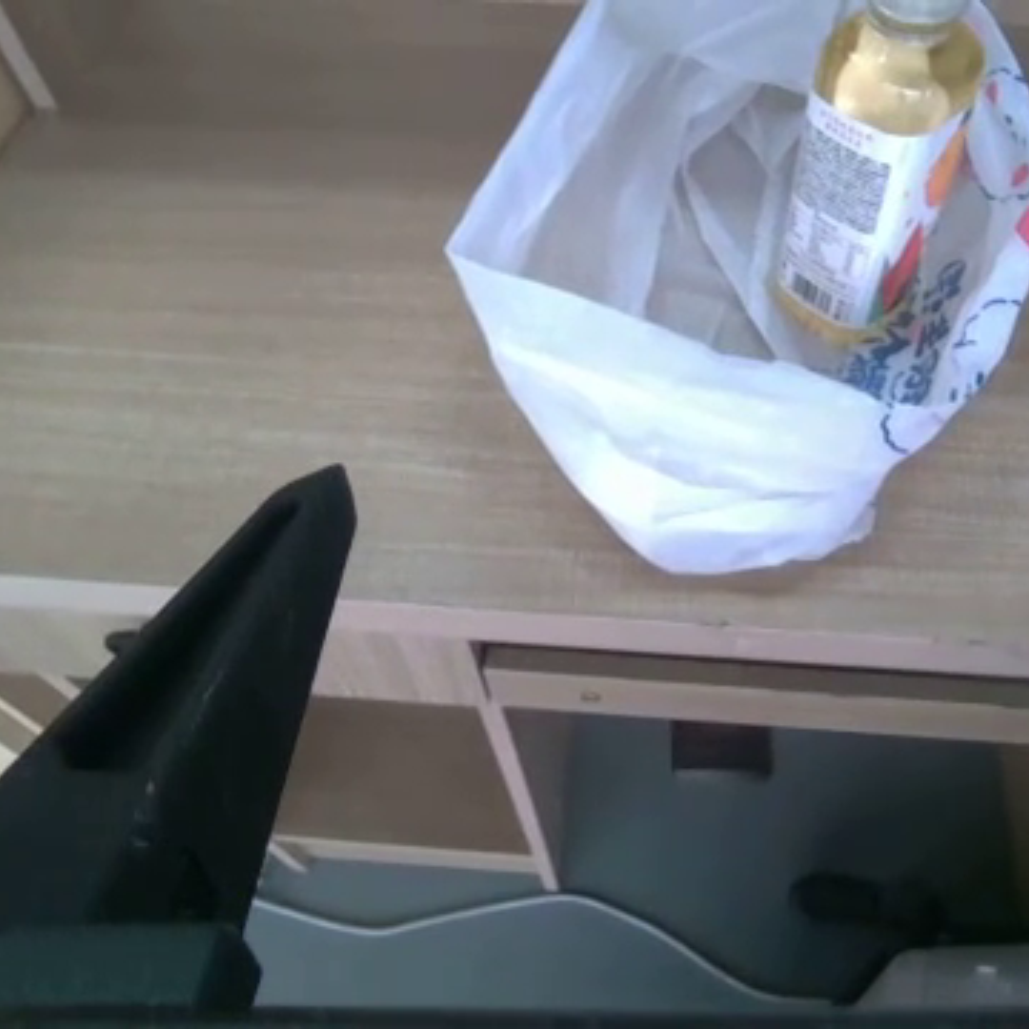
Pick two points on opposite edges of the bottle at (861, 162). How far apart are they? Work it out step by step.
Physical span ≈ 7.0 cm
Edges: (801, 147), (953, 185)
Span in pixels = √((953 − 801)² + (185 − 147)²) = 157 px
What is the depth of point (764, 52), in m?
0.536
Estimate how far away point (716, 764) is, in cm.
107.1
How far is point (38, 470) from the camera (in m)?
0.429
